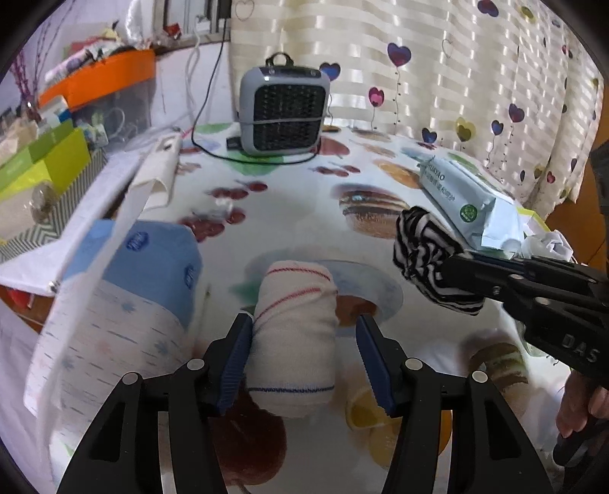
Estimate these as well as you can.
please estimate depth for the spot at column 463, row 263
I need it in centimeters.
10.8 centimeters
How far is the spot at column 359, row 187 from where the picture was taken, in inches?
11.0 inches
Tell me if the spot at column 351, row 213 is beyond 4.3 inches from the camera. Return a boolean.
true
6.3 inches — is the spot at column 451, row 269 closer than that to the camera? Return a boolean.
true
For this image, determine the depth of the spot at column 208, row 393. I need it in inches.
2.5 inches
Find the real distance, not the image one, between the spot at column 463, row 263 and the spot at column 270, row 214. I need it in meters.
0.175 meters
